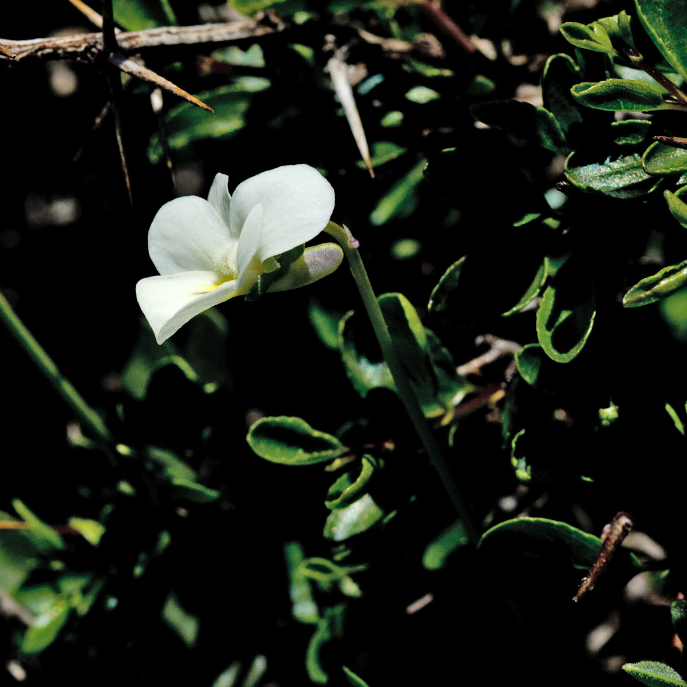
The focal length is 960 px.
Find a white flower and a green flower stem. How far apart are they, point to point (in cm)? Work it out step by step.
White flower: pixel (235, 243), depth ≈ 10.9 cm
Green flower stem: pixel (401, 373), depth ≈ 11.4 cm
Difference across the image ≈ 2.4 cm
Depth difference = 11.4 - 10.9 = 0.5 cm
Distance = √(difference across the image² + depth difference²) = √(2.4² + 0.5²) = 2.5 cm
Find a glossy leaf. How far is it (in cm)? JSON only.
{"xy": [552, 538], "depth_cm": 11.3}
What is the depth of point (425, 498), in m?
0.128
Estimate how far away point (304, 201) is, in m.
0.100
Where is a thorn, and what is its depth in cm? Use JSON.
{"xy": [348, 104], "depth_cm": 12.1}
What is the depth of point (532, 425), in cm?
12.0
